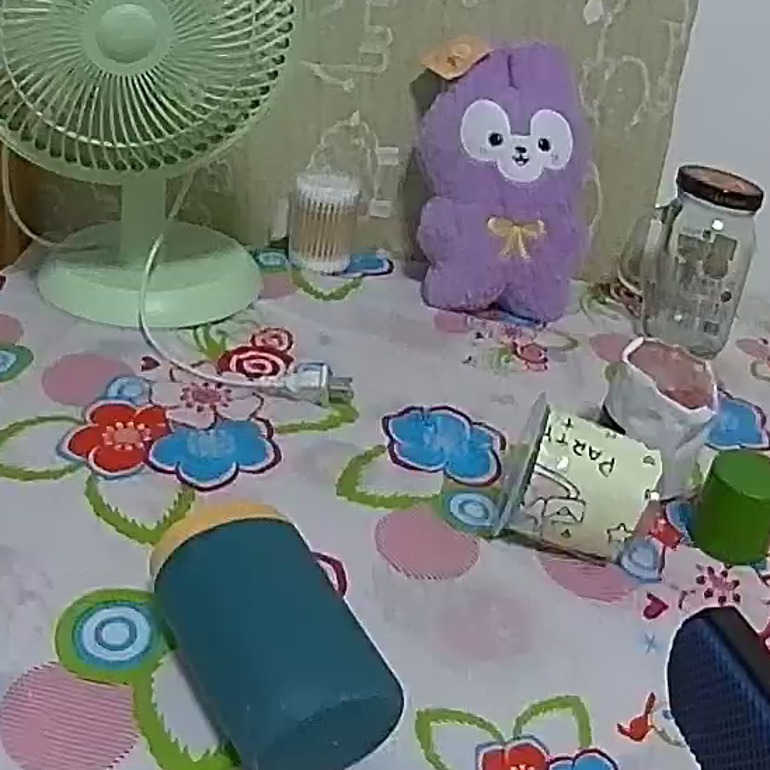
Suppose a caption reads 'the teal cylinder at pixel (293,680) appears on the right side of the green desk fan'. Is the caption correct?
Yes.
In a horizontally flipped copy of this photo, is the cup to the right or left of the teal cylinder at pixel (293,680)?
Left.
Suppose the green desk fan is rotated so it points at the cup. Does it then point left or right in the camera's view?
Right.
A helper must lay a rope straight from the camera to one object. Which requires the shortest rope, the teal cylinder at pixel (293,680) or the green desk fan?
The teal cylinder.
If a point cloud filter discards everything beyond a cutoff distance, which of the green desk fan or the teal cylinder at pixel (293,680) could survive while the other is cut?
The teal cylinder.
